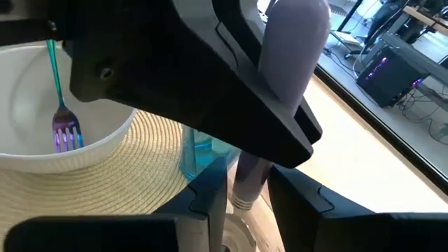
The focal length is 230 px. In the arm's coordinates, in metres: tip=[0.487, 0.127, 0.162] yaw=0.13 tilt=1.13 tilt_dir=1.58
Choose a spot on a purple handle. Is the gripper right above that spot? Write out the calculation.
Purple handle: at (248, 178)
Going straight down, the gripper lands at: (250, 165)
Offset right in the picture ~ -0.004 m
Offset up in the picture ~ -0.013 m
Picture right, in the arm's axes = (cos(yaw), sin(yaw)) = (cos(0.13), sin(0.13)) = (0.992, 0.130)
Picture up, in the arm's axes = (-sin(yaw), cos(yaw)) = (-0.130, 0.992)
Move = offset right * picture right + offset up * picture up = -0.004 * (0.992, 0.130) + (-0.013) * (-0.130, 0.992) = (-0.002, -0.013) m
New position = tip + move = (0.487, 0.127) + (-0.002, -0.013) = (0.485, 0.114) m
Distance to move = sqrt((-0.002)**2 + (-0.013)**2) = 0.013 m
Lined up (within 0.02 m)? 0.013 < 0.02, so yes
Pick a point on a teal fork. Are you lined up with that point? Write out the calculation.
Teal fork: at (62, 105)
Going straight down, the gripper lands at: (250, 165)
Offset right in the picture ~ -0.170 m
Offset up in the picture ~ 0.124 m
Picture right, in the arm's axes = (cos(yaw), sin(yaw)) = (cos(0.13), sin(0.13)) = (0.992, 0.130)
Picture up, in the arm's axes = (-sin(yaw), cos(yaw)) = (-0.130, 0.992)
Move = offset right * picture right + offset up * picture up = -0.170 * (0.992, 0.130) + 0.124 * (-0.130, 0.992) = (-0.185, 0.101) m
New position = tip + move = (0.487, 0.127) + (-0.185, 0.101) = (0.302, 0.228) m
Distance to move = sqrt((-0.185)**2 + 0.101**2) = 0.211 m
Lined up (within 0.02 m)? 0.211 >= 0.02, so no
